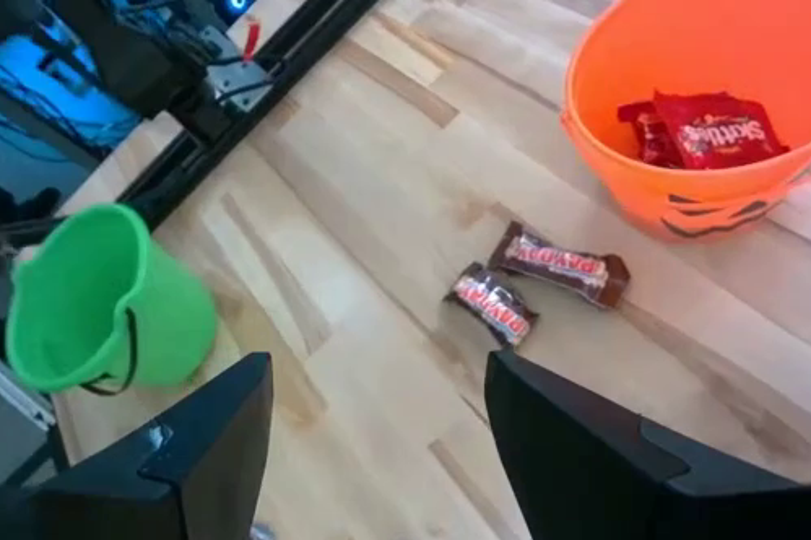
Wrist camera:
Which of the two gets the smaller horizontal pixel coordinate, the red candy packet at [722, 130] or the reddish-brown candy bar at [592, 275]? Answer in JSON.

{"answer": "the reddish-brown candy bar"}

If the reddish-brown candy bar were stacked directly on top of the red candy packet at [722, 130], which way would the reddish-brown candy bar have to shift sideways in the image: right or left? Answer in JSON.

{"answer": "right"}

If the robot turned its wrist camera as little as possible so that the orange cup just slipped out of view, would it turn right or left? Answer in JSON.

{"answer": "left"}

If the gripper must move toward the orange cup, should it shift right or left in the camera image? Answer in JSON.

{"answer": "right"}

